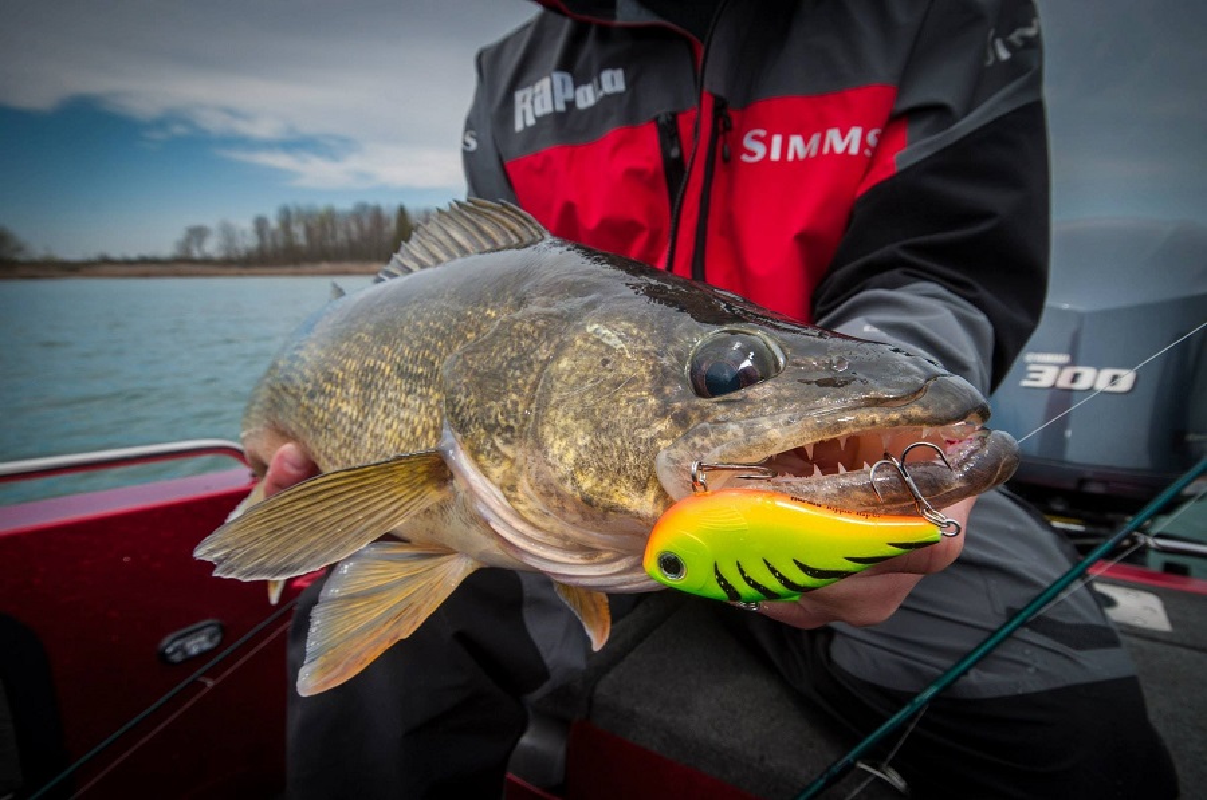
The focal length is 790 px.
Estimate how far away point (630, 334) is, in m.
0.23
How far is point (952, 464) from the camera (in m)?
0.18
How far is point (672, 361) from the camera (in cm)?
22.0
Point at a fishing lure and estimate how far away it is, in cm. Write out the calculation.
Location: (777, 542)
Opposite edges: (645, 550), (956, 528)
Span in pixels = √((956 − 645)² + (550 − 528)²) = 312 px
Real span ≈ 7.0 cm
Depth = focal length × real span ÷ span in pixels = 790 × 7.0 ÷ 312 = 17.7 cm
